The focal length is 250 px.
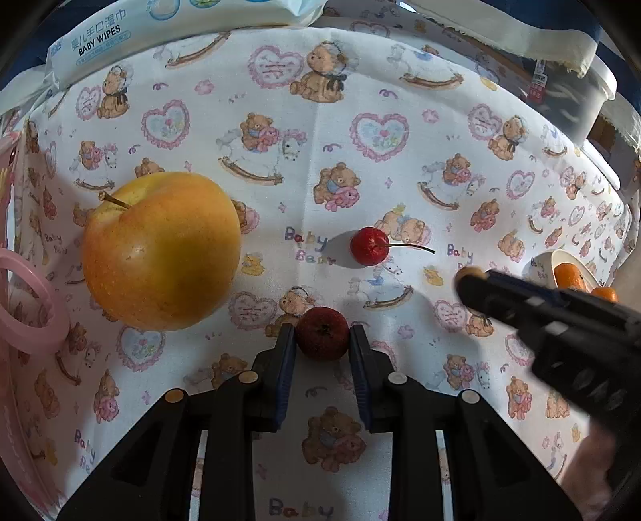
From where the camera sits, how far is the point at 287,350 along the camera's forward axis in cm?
9.7

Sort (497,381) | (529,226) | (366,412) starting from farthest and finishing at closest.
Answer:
(529,226) → (497,381) → (366,412)

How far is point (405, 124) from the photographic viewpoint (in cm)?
12.1

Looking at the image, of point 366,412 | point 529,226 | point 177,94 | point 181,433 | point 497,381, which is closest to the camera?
point 181,433

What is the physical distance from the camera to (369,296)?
15.5 cm

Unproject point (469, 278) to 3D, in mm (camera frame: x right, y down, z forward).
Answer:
(78, 5, 110)

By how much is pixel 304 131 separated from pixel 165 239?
0.308 feet

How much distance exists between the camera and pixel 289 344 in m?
0.101

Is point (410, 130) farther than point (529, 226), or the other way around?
point (529, 226)

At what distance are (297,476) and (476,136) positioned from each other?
21.7cm

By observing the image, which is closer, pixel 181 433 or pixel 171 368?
pixel 181 433

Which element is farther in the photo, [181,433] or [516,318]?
[516,318]

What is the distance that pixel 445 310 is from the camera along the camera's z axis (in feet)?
0.505

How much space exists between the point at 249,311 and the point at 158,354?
6.1 cm

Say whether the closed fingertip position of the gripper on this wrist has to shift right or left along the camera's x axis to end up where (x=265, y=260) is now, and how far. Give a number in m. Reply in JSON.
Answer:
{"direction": "left", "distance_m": 0.036}

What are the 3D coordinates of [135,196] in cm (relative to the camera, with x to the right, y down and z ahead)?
(-8.2, -3.2, 8.4)

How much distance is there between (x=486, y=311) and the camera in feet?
0.329

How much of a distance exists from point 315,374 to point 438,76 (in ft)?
0.584

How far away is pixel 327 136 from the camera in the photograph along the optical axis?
0.416 ft

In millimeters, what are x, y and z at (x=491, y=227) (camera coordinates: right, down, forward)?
(154, -36, 180)

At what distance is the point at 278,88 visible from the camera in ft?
0.344

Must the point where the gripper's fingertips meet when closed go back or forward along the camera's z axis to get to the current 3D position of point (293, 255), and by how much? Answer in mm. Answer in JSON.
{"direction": "forward", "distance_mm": 38}

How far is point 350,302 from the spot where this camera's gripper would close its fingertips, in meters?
0.030

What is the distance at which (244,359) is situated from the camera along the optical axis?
11.8 cm

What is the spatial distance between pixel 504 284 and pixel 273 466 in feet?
0.456

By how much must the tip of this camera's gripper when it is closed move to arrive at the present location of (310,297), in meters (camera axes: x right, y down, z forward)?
(-0.005, -0.017, 0.019)

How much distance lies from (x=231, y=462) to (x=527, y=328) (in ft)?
0.356
